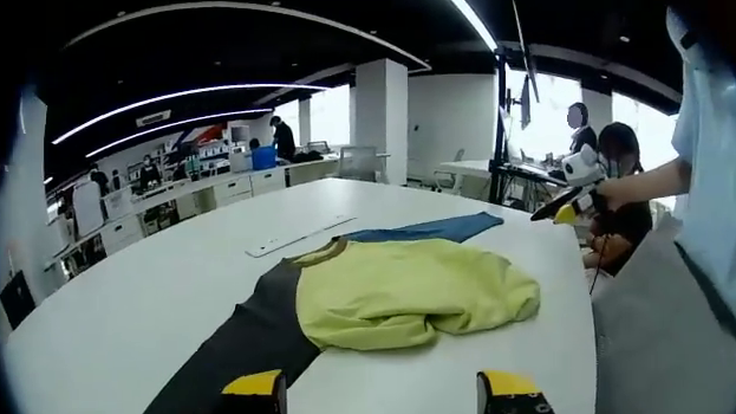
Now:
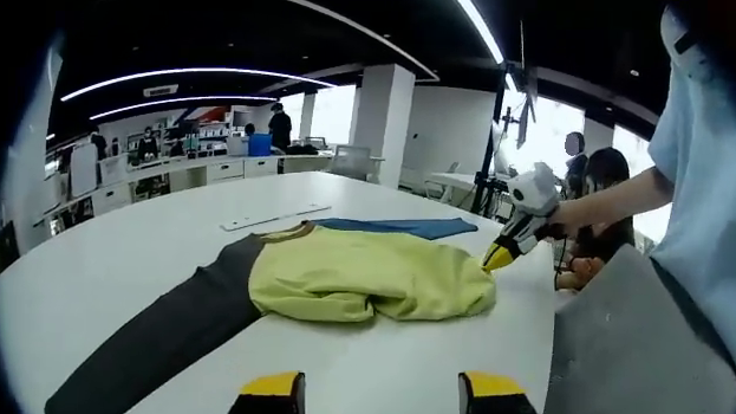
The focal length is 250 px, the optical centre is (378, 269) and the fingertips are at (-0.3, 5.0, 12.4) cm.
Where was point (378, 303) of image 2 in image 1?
[435, 320]
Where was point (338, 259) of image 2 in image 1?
[382, 277]
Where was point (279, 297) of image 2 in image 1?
[337, 330]
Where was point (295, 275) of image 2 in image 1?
[345, 301]
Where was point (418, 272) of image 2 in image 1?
[466, 282]
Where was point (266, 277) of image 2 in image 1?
[314, 308]
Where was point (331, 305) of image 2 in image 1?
[394, 332]
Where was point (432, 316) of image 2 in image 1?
[487, 325]
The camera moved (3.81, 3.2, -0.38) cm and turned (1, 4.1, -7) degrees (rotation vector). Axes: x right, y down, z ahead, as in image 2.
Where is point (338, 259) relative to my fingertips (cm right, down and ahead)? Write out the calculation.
In image 1: (382, 277)
Lens distortion: small
With the camera's turn undone = (382, 277) rotated by (-1, -4.1, 7) degrees = (363, 281)
Disparity in x = 363 - 338 = 25 px
Pixels from centre = 363 - 378 = -15 px
Depth = (focal length × move right - pixels from centre × move ahead) / disparity = (250 × 3.81 - (-15) × (-0.38)) / 25 = (952.5 - 5.7) / 25 = 946.8 / 25 = 37.9 cm
Right of the camera ≈ -6.2 cm
Down from the camera ≈ -1.5 cm
From the fingertips = (right, down, depth) - fingertips = (-6.2, -1.5, 37.9) - (-0.3, 5.0, 12.4) = (-5.9, -6.5, 25.5) cm
Between the fingers? no
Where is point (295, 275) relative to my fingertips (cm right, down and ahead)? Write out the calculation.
In image 1: (345, 301)
Lens distortion: too large to triangulate
Depth ≈ 30.0 cm
Right of the camera ≈ -10.4 cm
Down from the camera ≈ 0.7 cm
From the fingertips = (right, down, depth) - fingertips = (-10.4, 0.7, 30.0) - (-0.3, 5.0, 12.4) = (-10.1, -4.3, 17.6) cm
Between the fingers? no
